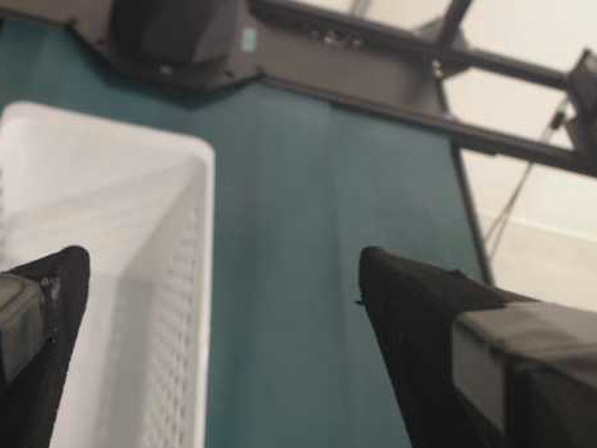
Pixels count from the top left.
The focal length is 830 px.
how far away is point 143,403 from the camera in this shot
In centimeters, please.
~53.7 centimeters.

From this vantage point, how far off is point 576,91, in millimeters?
~1036 millimeters.

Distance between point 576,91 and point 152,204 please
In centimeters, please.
~65.2 centimeters.

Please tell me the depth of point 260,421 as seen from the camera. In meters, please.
~0.562 meters.

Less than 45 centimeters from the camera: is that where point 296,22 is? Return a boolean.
False

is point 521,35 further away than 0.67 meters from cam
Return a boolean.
True

